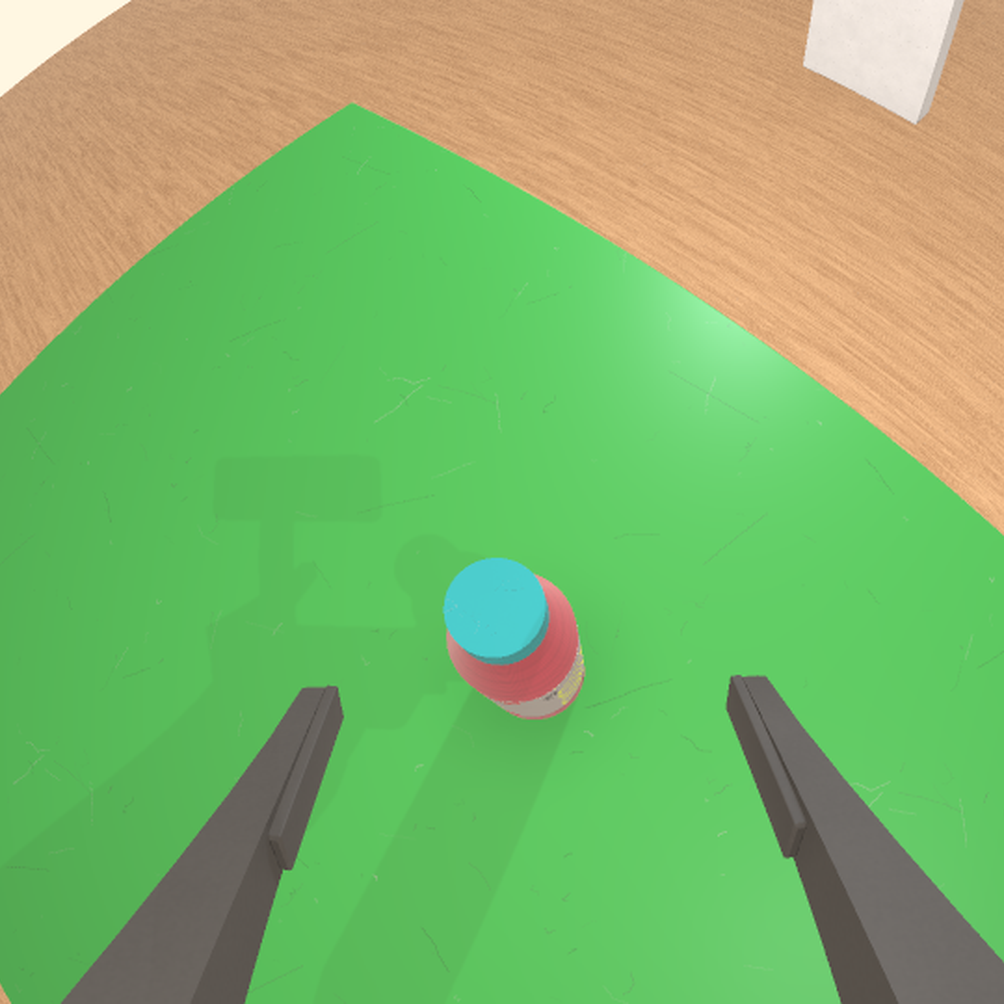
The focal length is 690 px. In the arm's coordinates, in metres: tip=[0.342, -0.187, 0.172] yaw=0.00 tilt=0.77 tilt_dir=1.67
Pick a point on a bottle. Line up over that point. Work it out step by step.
Bottle: at (510, 638)
Where the gripper would land if lowered vertically: (580, 751)
Gap right in the image ≈ -0.015 m
Gap up in the image ≈ 0.028 m
Image right, in the arm's axes = (cos(yaw), sin(yaw)) = (cos(0.00), sin(0.00)) = (1.000, 0.000)
Image up, in the arm's axes = (-sin(yaw), cos(yaw)) = (0.000, 1.000)
Move = gap right × image right + gap up × image up = -0.015 × (1.000, 0.000) + 0.028 × (0.000, 1.000) = (-0.015, 0.028) m
New position = tip + move = (0.342, -0.187) + (-0.015, 0.028) = (0.327, -0.159) m
Distance to move = √((-0.015)² + 0.028²) = 0.032 m
Lined up before moving (within 0.02 m)? 0.032 ≥ 0.02, so no
